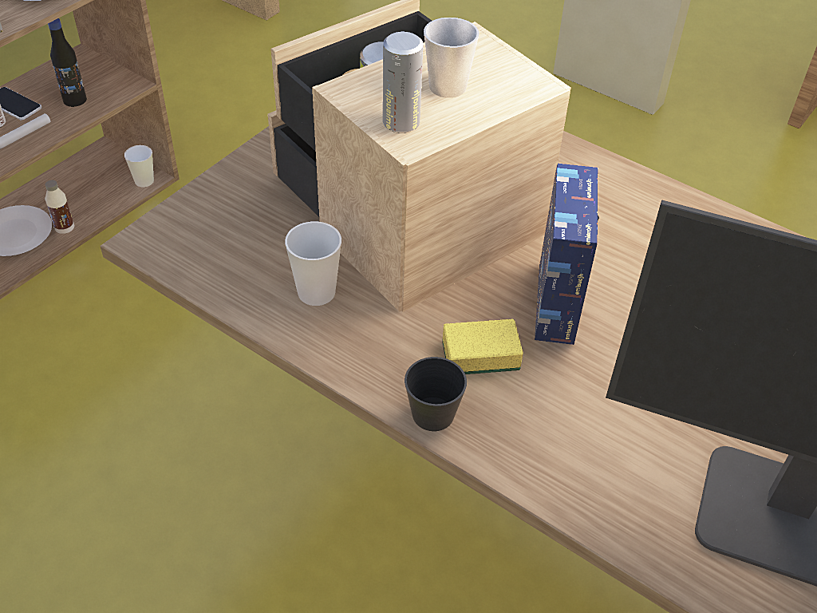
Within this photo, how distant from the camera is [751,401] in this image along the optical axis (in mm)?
1171

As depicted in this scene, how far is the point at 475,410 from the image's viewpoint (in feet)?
4.647

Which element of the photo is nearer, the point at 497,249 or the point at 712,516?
the point at 712,516

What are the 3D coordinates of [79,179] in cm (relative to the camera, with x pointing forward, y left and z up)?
(282.7, 95.1, 36.8)

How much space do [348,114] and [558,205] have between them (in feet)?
1.074

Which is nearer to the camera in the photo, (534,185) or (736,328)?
(736,328)

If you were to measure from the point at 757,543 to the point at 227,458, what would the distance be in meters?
1.275

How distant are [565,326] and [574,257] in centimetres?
14.6

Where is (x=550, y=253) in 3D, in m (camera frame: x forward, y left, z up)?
(1.373, -0.200, 0.074)

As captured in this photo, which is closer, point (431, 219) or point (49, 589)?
point (431, 219)

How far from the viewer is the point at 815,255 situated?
3.262 feet

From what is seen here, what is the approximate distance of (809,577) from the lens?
48.78 inches

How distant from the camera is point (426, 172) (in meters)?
1.364

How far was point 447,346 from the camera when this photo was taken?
145.2cm

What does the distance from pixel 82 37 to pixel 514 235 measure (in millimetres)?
1656

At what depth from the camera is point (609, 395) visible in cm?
125.9

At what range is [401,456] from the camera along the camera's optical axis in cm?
222.4

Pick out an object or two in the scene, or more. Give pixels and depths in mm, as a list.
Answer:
- cup [449,59]: 1379 mm
- sponge [483,346]: 1448 mm
